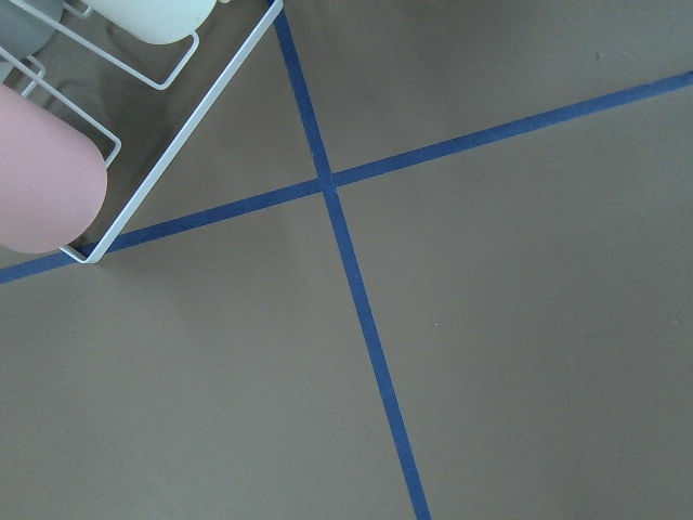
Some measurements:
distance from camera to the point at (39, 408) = 0.35 metres
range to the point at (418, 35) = 0.35 metres
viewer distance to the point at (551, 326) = 0.35 metres
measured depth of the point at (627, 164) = 0.35 metres
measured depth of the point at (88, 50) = 0.35 metres
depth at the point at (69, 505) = 0.35 metres
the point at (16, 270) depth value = 0.35 metres
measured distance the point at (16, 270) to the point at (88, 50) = 0.16 metres
